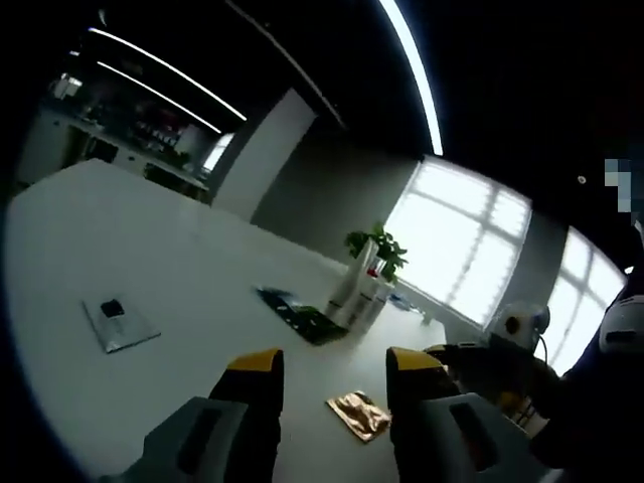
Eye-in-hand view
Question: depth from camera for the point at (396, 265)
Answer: approximately 3.8ft

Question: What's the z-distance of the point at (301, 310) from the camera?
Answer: approximately 1.2ft

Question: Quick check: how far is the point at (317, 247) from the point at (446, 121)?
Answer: approximately 7.9ft

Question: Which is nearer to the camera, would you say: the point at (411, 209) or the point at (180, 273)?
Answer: the point at (180, 273)

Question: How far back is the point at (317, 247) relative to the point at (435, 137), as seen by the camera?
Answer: approximately 3.0ft

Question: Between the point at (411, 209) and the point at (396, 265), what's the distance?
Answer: approximately 5.5ft

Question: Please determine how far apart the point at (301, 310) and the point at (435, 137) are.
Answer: approximately 8.0ft

